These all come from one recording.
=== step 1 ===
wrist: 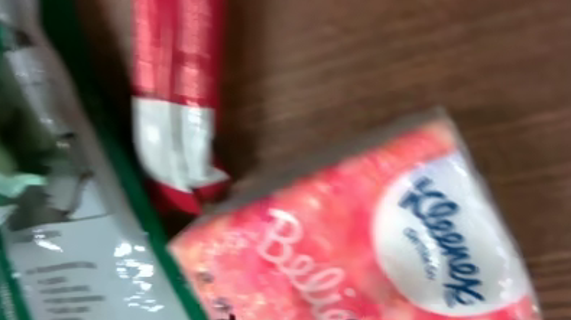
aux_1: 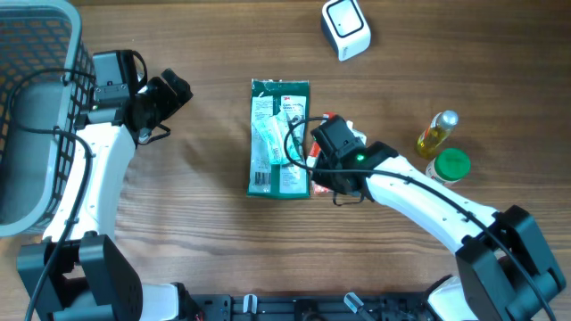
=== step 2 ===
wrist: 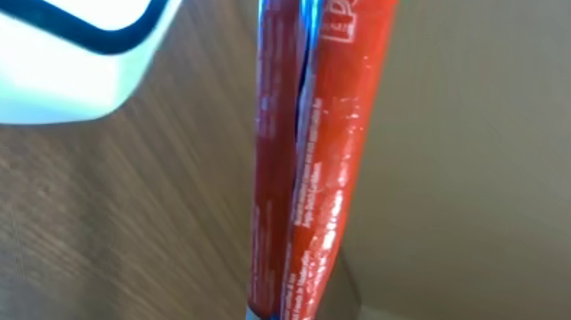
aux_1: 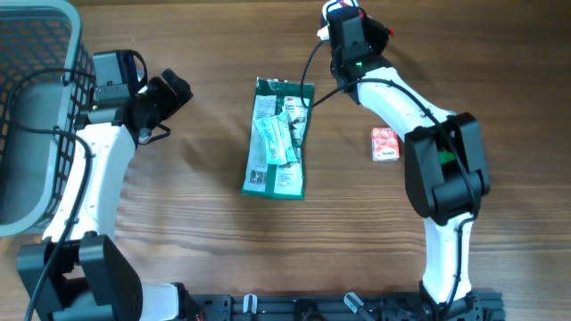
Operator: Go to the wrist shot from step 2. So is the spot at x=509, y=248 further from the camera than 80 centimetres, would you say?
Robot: no
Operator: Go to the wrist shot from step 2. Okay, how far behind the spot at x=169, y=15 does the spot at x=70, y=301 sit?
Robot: Approximately 6.7 centimetres.
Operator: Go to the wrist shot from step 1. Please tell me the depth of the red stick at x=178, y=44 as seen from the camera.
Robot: 11.6 centimetres.
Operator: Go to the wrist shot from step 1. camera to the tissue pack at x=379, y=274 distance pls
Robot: I'd estimate 10.3 centimetres.
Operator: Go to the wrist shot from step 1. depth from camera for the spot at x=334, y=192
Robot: That's 10.2 centimetres.
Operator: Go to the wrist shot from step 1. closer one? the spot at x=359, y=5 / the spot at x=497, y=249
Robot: That's the spot at x=497, y=249.
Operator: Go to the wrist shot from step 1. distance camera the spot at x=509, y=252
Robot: Maybe 9.6 centimetres.
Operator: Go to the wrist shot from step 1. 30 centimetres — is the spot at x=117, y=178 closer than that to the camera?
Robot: yes
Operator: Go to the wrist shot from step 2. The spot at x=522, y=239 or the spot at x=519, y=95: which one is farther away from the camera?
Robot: It's the spot at x=522, y=239.
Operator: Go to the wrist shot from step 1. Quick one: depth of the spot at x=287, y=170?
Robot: Its depth is about 13.2 centimetres.
